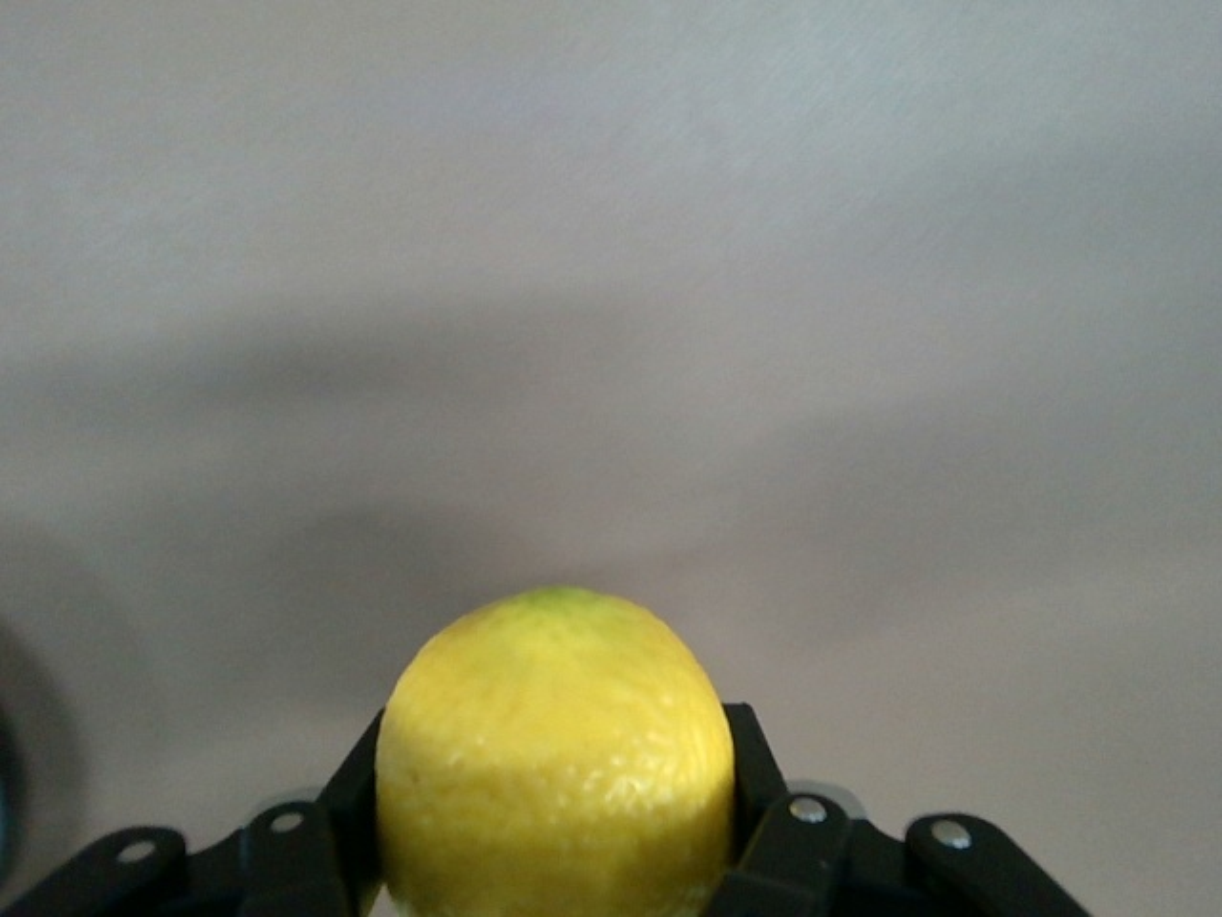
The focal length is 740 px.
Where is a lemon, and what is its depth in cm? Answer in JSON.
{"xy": [558, 749], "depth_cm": 11.4}
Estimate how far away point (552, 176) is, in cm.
22.1
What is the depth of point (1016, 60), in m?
0.22
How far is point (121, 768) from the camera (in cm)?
28.8
